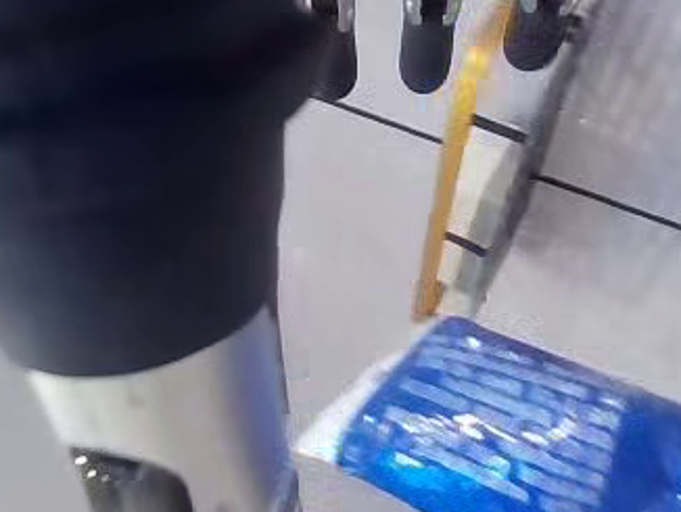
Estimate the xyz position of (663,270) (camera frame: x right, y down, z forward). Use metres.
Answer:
(0.231, 0.010, 0.457)

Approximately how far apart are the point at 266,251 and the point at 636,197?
0.42 metres

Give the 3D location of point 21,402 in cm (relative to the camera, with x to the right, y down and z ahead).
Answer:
(-29.6, 13.5, 58.1)

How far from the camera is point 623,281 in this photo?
476mm

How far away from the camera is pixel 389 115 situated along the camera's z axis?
1.555 feet

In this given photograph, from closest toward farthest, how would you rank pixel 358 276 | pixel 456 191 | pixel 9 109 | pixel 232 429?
pixel 9 109, pixel 232 429, pixel 456 191, pixel 358 276

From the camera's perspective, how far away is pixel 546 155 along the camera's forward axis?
44.4 centimetres

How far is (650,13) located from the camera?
0.35m

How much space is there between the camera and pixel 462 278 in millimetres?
369

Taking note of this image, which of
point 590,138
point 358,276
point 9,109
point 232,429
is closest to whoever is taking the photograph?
point 9,109

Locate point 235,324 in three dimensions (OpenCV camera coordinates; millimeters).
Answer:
(-11, 7, 65)

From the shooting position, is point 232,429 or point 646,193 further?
point 646,193

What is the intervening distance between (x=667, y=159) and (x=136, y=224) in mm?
418

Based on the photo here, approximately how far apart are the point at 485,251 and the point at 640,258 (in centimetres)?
17.0

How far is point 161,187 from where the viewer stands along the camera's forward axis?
0.172 feet

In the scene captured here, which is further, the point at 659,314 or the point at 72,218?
the point at 659,314

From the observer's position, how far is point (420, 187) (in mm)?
507

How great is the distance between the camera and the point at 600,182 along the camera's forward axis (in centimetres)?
43.7

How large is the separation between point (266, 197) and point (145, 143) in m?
0.02

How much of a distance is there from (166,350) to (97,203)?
0.02m

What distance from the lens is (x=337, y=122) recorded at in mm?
503
